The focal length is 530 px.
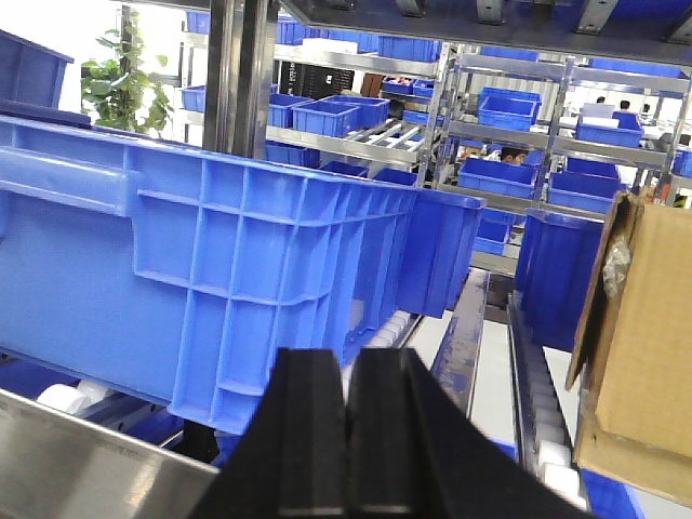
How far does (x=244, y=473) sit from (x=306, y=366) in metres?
0.033

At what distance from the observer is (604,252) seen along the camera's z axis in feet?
1.230

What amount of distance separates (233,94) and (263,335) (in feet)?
2.644

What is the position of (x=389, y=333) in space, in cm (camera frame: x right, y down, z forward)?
(5.1, 10.3, 61.6)

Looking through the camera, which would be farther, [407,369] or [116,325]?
[116,325]

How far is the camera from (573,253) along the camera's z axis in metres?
0.678

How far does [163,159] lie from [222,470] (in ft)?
0.866

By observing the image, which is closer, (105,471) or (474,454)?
(474,454)

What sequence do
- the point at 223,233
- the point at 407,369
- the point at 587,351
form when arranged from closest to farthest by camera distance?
1. the point at 407,369
2. the point at 223,233
3. the point at 587,351

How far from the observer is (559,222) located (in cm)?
67.6

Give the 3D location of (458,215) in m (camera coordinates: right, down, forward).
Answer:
(0.148, -0.037, 0.700)

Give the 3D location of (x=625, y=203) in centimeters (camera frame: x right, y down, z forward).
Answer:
(19.1, -2.8, 36.8)

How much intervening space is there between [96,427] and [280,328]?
0.108m

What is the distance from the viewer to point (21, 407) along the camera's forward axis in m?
0.281

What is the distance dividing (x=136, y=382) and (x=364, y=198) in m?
0.204

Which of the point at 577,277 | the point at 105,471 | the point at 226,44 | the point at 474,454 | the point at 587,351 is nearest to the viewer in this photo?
the point at 474,454

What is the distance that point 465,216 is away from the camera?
70.6cm

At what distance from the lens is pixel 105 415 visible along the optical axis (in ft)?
1.197

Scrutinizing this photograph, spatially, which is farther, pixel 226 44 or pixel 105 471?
pixel 226 44

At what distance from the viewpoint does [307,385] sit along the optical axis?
0.330 ft

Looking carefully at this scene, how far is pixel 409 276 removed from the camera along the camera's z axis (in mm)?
719

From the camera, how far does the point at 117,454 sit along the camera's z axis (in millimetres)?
265

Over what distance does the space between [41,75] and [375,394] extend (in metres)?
1.418
